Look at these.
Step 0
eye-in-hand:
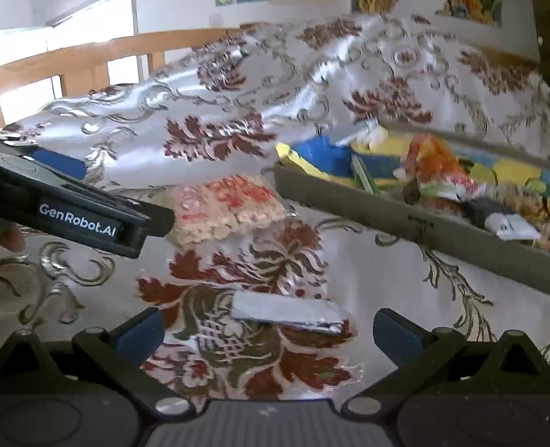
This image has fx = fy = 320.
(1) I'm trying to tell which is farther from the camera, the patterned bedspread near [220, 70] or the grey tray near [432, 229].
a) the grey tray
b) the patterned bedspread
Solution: b)
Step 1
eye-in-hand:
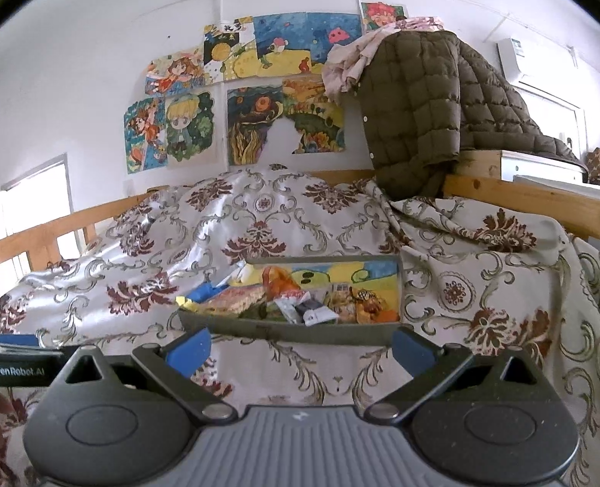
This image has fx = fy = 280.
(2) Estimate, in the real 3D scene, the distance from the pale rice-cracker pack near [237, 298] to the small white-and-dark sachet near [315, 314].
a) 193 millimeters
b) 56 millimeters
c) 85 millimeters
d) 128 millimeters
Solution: d)
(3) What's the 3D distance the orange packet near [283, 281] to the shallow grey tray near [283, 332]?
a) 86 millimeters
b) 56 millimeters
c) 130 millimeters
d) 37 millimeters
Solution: c)
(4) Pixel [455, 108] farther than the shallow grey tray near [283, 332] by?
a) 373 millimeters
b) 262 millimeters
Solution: b)
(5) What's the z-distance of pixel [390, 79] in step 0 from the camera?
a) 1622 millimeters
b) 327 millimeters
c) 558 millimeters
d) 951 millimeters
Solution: c)
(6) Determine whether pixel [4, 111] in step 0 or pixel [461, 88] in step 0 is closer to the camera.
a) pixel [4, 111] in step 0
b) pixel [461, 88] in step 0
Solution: a)
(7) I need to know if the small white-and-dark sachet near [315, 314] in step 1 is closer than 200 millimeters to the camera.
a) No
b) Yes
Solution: a)
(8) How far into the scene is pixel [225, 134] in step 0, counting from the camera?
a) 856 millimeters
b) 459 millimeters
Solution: b)
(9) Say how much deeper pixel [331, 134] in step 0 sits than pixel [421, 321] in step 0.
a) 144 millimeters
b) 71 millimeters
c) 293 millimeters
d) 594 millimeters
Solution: c)
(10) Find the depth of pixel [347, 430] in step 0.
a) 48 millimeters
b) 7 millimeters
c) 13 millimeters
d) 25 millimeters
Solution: a)
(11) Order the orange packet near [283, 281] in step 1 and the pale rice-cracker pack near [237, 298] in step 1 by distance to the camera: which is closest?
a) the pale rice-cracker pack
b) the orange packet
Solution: a)
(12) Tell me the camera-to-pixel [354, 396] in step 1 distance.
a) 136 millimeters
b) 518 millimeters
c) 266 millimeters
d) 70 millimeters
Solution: c)
